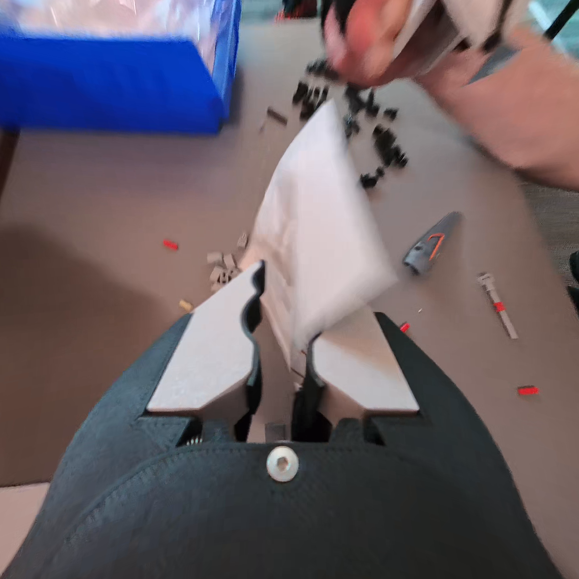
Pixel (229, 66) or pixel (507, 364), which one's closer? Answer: pixel (507, 364)
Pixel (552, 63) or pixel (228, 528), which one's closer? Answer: pixel (228, 528)
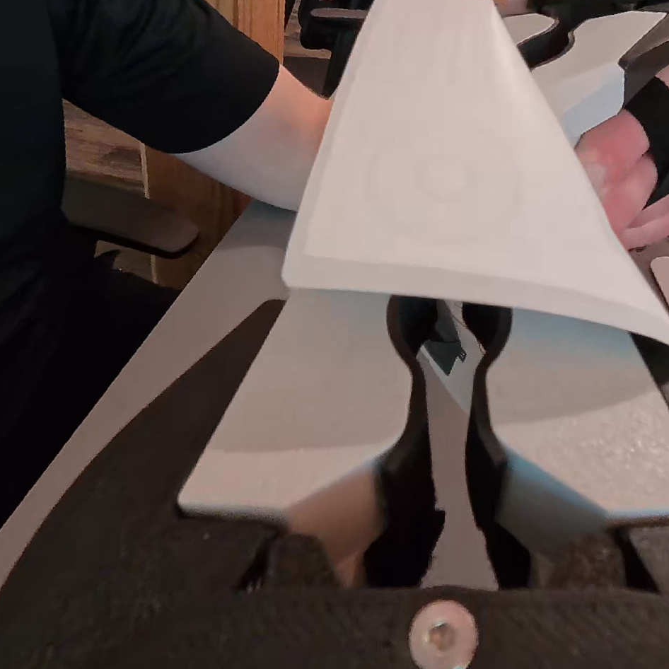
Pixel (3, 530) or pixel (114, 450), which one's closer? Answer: pixel (114, 450)
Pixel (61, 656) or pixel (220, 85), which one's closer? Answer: pixel (61, 656)
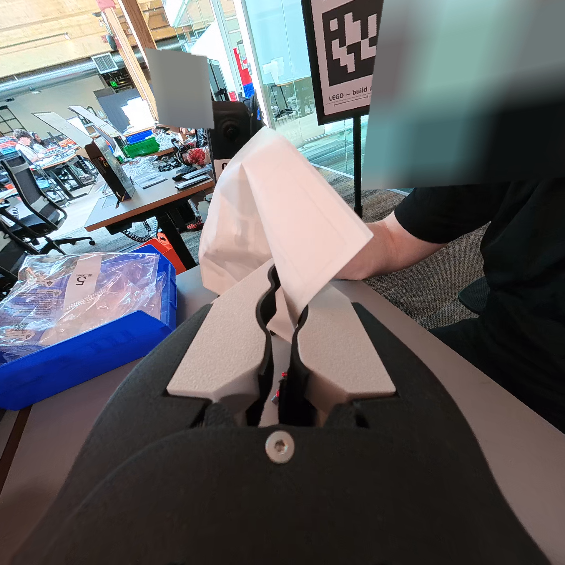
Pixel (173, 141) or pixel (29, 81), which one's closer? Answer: pixel (173, 141)
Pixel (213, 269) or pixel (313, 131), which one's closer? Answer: pixel (213, 269)
